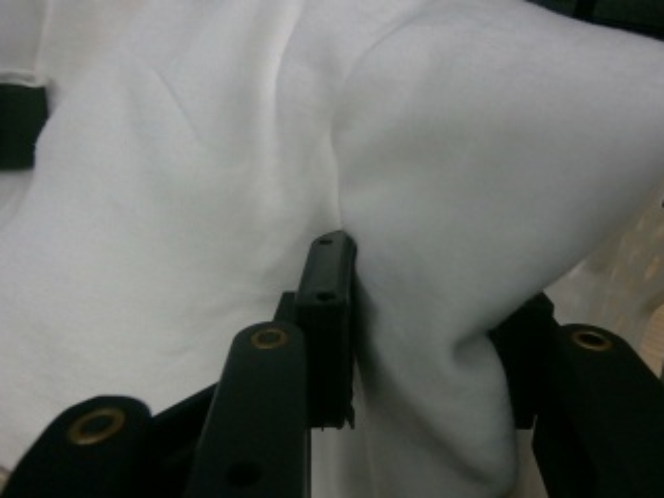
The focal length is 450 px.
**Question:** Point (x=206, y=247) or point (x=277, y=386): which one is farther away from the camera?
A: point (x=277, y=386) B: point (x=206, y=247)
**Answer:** B: point (x=206, y=247)

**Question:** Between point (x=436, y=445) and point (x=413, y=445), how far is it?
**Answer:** 5 mm

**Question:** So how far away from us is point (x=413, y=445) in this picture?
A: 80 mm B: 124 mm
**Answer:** A: 80 mm

